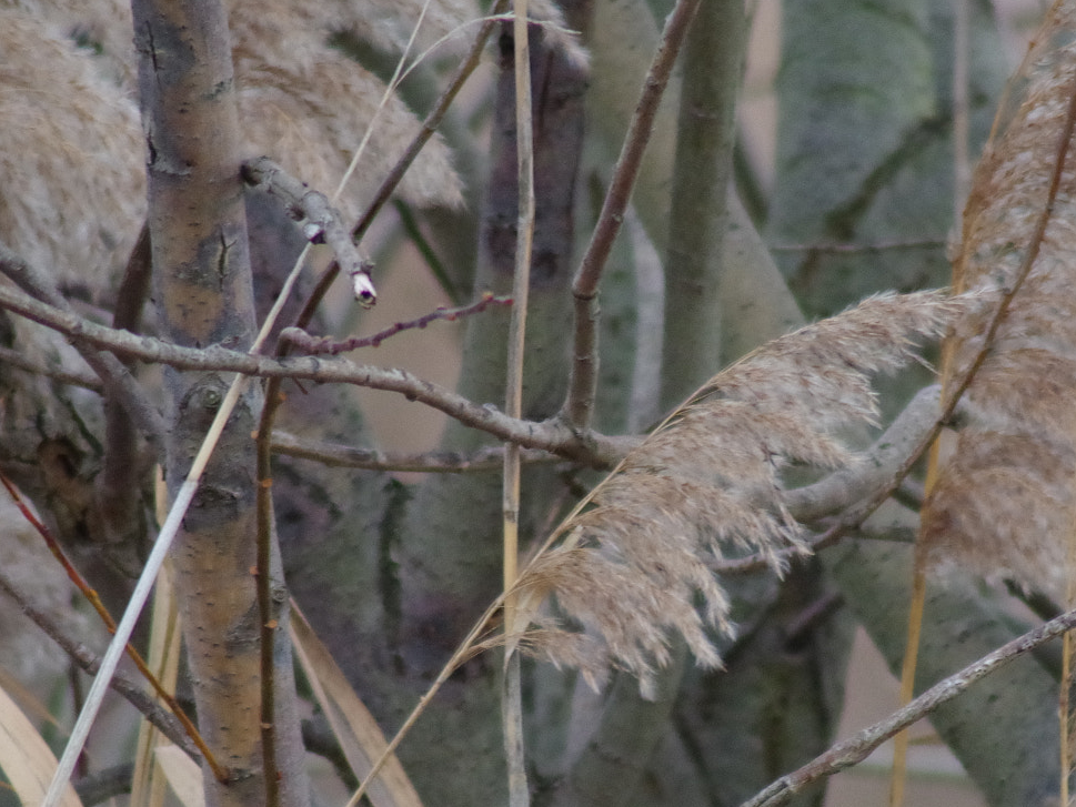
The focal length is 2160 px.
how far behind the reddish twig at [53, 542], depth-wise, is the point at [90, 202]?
I'd say 11.7 inches.

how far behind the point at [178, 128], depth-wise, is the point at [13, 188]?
I'd say 13.0 inches.

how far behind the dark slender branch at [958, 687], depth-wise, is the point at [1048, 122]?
I'd say 8.5 inches.

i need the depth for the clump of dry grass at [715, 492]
Depth: 37.2 inches.

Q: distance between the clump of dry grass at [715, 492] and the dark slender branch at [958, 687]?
Estimated: 6.5 inches.

